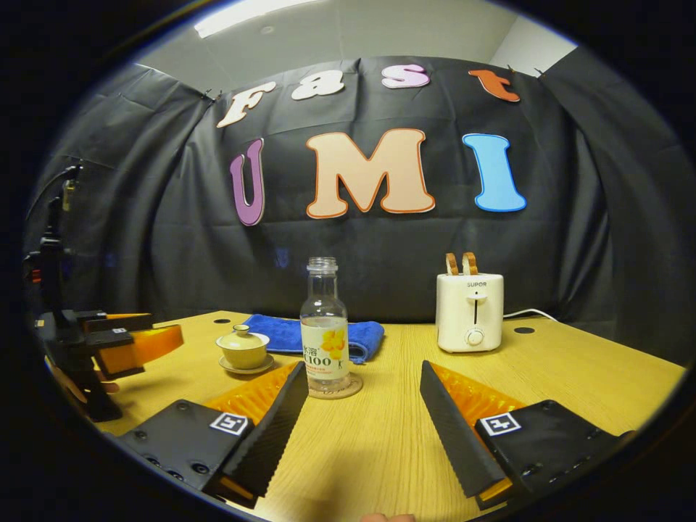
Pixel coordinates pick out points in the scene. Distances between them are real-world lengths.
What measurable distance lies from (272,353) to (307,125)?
2.724 feet

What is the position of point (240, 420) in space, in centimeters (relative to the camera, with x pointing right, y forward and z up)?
(-4.5, 6.4, -7.0)

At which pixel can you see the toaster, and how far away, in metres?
(470, 311), 0.361 metres

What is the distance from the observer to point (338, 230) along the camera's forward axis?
2.229 ft

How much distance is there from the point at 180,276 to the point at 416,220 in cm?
86.5

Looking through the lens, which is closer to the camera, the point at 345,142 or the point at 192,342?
the point at 192,342

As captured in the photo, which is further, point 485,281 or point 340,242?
point 340,242

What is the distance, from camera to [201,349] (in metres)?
0.390

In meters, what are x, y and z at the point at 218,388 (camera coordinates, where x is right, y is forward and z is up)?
(-0.195, 0.250, -0.205)

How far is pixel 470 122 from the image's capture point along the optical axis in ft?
1.850

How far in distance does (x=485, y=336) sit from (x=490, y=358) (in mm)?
50

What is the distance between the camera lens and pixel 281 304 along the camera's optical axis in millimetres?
753

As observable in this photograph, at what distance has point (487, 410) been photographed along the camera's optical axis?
0.228ft

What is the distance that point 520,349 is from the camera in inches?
12.98

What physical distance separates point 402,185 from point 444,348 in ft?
1.640

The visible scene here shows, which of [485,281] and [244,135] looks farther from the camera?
[244,135]

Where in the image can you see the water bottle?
(325,330)

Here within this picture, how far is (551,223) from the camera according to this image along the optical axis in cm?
49.0

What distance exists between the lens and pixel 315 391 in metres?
0.268
